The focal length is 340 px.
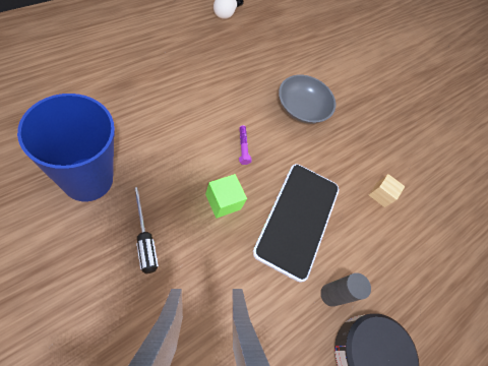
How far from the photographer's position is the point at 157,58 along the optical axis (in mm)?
533

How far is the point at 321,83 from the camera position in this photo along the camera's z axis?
55.4 cm

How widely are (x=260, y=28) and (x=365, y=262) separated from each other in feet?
1.425

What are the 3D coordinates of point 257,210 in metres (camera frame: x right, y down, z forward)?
(0.018, 0.036, 0.457)

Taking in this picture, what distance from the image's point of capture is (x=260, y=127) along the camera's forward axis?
20.41 inches

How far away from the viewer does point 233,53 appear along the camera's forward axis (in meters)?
0.574

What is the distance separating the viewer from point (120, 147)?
45.1 cm

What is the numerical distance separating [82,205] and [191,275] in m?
0.158

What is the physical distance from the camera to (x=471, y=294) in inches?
18.68

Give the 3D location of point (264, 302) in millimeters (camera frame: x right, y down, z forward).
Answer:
(23, 141, 406)

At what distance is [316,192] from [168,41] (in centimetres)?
34.1

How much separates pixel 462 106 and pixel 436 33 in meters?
0.186

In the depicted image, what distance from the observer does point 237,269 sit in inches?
16.35

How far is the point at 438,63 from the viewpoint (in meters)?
0.683

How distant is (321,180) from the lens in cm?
49.1

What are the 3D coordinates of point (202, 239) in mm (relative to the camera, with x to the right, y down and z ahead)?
(-52, 70, 422)
